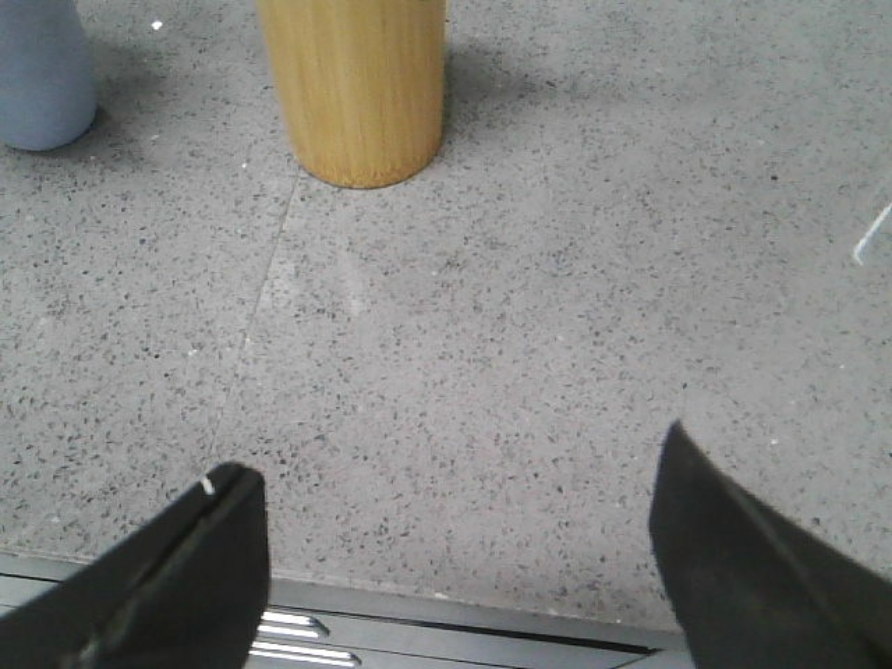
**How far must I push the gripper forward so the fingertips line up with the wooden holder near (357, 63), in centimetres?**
That'd be 19.7 centimetres.

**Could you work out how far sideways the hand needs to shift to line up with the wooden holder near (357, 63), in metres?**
0.038 metres left, approximately.

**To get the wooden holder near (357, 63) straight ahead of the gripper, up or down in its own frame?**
It's up in the gripper's frame.

